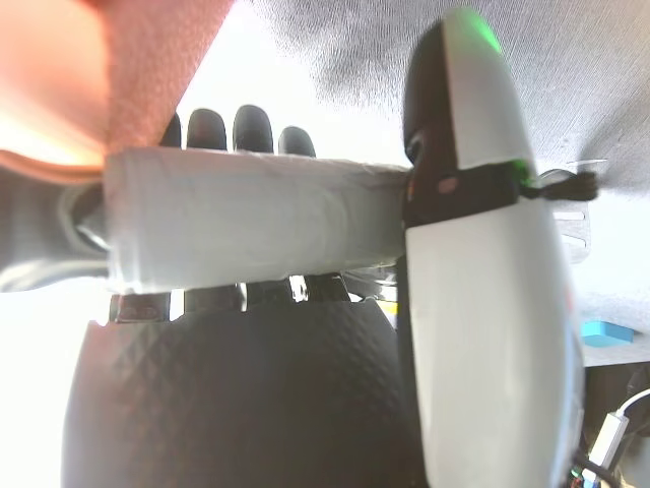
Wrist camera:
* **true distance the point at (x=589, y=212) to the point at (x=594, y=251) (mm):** 52
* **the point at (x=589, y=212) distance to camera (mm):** 182
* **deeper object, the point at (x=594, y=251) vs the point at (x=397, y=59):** point at (x=594, y=251)
